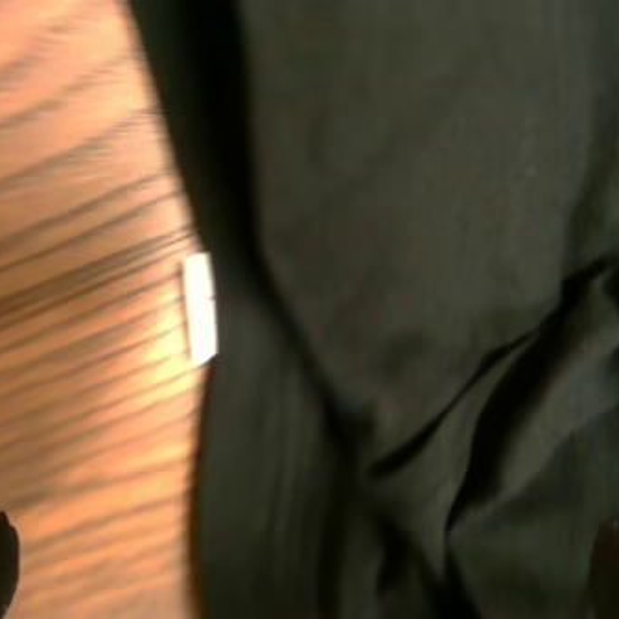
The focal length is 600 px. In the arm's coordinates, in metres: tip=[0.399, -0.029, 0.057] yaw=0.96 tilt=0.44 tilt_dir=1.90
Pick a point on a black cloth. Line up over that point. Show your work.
Black cloth: at (544, 196)
Spot straight below the gripper: (237, 434)
Error right in the image ≈ 0.090 m
Error up in the image ≈ 0.065 m
Image right, in the arm's axes = (cos(yaw), sin(yaw)) = (cos(0.96), sin(0.96)) = (0.574, 0.819)
Image up, in the arm's axes = (-sin(yaw), cos(yaw)) = (-0.819, 0.574)
Move = error right × image right + error up × image up = 0.090 × (0.574, 0.819) + 0.065 × (-0.819, 0.574) = (-0.002, 0.111) m
Goal = tip + move = (0.399, -0.029) + (-0.002, 0.111) = (0.397, 0.082) m
Distance to move = √((-0.002)² + 0.111²) = 0.111 m
Lined up before the move (within 0.02 m)? 0.111 ≥ 0.02, so no
